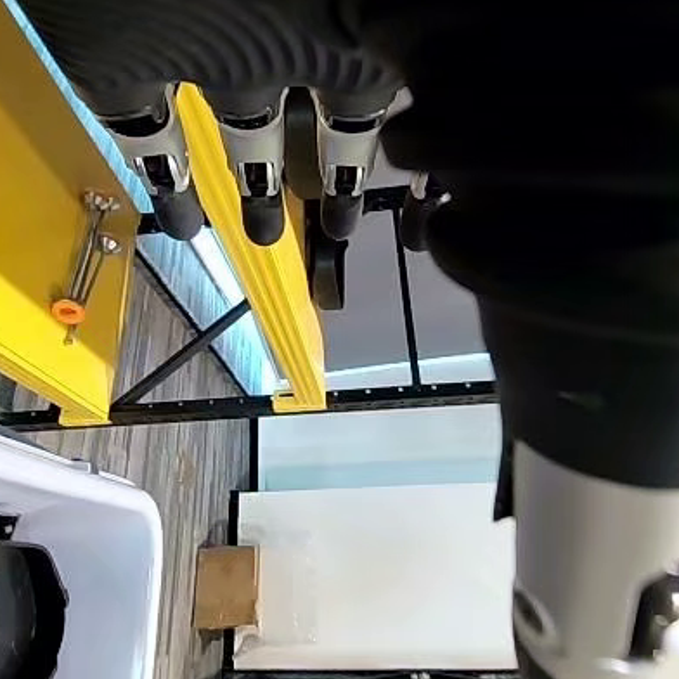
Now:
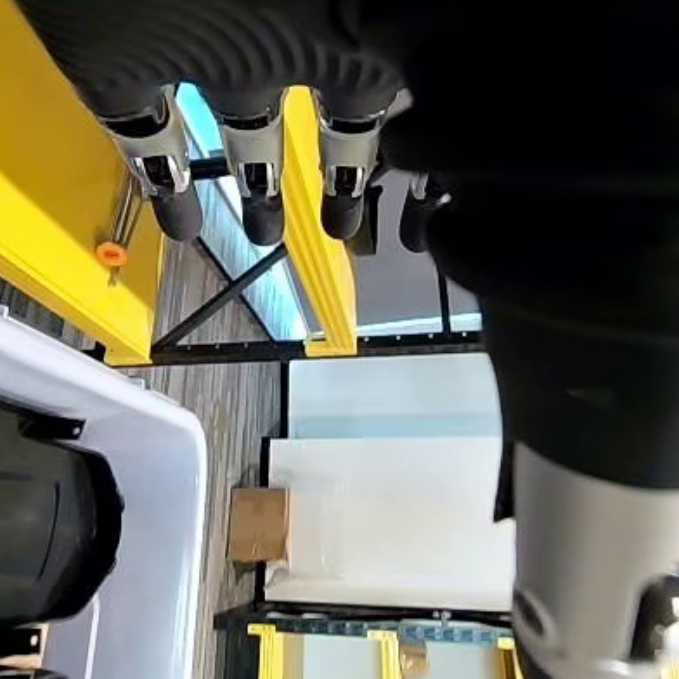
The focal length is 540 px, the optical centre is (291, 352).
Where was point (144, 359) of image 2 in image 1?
[102, 419]
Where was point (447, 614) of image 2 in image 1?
[426, 675]
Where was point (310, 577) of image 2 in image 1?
[282, 643]
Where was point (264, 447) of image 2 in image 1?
[232, 502]
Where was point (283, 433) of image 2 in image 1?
[253, 486]
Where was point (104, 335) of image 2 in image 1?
[59, 396]
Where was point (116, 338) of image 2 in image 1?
[72, 399]
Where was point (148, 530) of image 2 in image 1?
[96, 627]
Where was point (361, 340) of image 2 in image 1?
[330, 395]
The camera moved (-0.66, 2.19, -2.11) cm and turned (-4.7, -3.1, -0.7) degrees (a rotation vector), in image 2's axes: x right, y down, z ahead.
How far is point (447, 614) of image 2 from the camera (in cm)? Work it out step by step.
In image 1: (426, 675)
Lens distortion: small
Without the rotation = (426, 675) rotated by (4.7, 3.1, 0.7) degrees = (447, 623)
Parallax in y = 623 - 614 = 9 px, too small to triangulate
Estimated depth ≈ 164.3 cm
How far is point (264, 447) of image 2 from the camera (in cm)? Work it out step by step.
In image 1: (232, 502)
Lens distortion: small
Without the rotation = (232, 502) rotated by (4.7, 3.1, 0.7) degrees = (261, 454)
Parallax in y = 454 - 447 = 7 px, too small to triangulate
Estimated depth ≈ 201.3 cm
